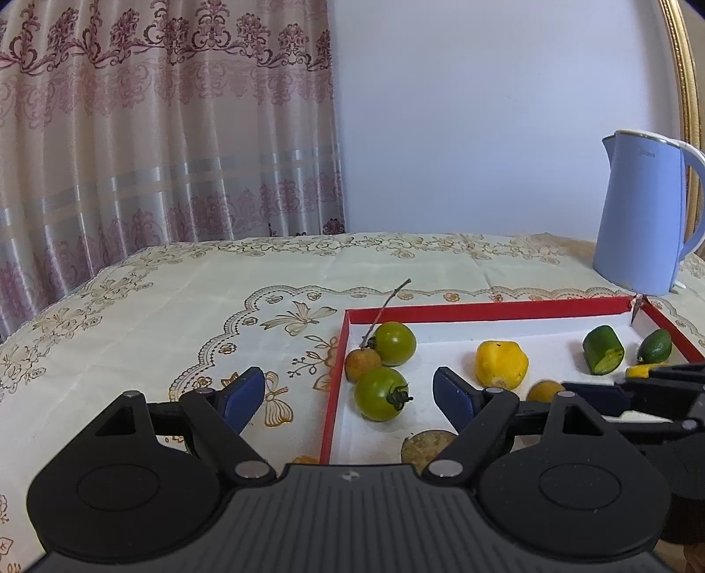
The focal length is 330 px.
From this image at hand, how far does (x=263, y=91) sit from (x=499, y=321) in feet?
3.49

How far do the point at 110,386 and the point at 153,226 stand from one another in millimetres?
653

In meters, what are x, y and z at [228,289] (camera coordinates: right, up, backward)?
(-0.160, 0.005, -0.416)

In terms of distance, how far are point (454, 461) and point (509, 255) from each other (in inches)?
19.14

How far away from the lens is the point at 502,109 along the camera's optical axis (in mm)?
908

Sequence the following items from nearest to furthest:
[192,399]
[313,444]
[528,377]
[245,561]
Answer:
[245,561], [192,399], [313,444], [528,377]

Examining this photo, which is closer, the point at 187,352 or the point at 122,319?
the point at 187,352

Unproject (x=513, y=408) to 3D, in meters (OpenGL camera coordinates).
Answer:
(0.048, -0.034, -0.084)

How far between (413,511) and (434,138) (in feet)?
3.96

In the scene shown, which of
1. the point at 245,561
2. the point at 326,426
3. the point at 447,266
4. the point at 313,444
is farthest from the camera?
the point at 447,266

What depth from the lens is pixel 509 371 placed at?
0.21 metres

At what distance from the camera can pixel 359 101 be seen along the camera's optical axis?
1.12m

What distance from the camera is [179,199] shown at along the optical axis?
834 mm

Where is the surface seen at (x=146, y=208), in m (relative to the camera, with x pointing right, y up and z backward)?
(-0.538, 0.225, -0.735)

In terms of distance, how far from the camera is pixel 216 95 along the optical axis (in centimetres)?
77.1

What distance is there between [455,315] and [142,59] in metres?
0.92

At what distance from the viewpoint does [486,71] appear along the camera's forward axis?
2.857 ft

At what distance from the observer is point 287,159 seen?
1118mm

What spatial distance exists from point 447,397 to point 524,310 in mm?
192

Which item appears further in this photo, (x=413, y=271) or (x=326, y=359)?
(x=413, y=271)

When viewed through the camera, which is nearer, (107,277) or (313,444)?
(313,444)

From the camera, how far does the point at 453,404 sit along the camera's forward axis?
0.12 meters

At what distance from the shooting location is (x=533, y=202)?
3.263ft
